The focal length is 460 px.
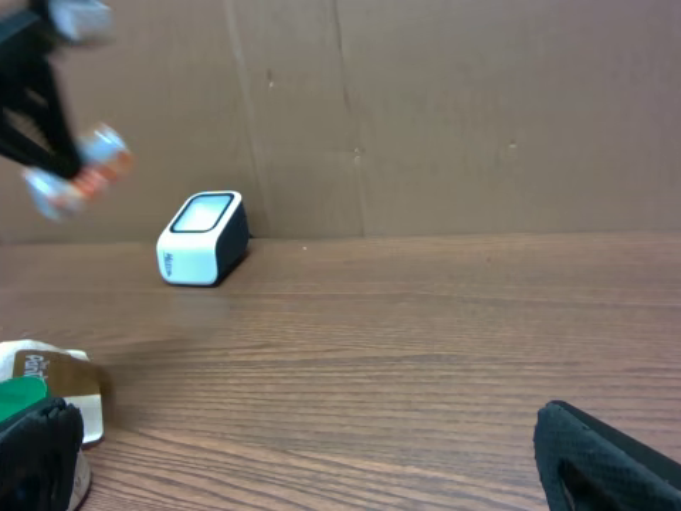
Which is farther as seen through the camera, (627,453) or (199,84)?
(199,84)

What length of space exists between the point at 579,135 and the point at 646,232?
0.15 m

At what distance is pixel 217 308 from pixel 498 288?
0.31 m

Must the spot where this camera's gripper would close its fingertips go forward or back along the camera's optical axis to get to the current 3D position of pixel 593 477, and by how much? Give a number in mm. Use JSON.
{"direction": "back", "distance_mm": 17}

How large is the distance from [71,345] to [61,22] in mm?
341

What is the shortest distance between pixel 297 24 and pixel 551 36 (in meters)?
0.29

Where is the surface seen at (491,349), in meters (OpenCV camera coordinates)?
(0.130, 0.082, 0.405)

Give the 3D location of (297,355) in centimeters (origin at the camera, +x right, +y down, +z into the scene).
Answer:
(-4.1, 9.4, 43.2)

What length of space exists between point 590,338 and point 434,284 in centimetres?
16.4

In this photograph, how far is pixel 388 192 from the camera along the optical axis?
629 millimetres

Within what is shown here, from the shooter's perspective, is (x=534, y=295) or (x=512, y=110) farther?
(x=512, y=110)

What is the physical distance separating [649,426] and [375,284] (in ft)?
0.94

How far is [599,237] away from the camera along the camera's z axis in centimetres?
56.7

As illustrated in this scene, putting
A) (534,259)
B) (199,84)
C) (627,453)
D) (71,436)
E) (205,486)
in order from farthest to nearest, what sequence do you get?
(199,84), (534,259), (205,486), (71,436), (627,453)

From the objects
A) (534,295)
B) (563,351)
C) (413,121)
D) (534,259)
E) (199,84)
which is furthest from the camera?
(199,84)

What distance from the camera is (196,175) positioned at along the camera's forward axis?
2.294ft

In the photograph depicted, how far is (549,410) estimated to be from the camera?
9.2 centimetres

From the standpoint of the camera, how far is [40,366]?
387mm

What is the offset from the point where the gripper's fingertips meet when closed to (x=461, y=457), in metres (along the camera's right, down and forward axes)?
(0.085, 0.100, 0.214)

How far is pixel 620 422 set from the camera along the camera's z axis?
32.0cm

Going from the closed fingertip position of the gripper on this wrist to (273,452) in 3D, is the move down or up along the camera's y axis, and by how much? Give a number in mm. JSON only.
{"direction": "down", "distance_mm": 108}

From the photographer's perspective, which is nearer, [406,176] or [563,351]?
[563,351]

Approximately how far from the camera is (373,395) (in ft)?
1.22

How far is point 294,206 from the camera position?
677 millimetres

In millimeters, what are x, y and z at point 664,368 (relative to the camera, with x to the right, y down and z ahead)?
(246, 86, 360)

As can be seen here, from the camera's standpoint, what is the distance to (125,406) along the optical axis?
0.39m

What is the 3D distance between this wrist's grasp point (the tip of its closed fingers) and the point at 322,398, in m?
0.29
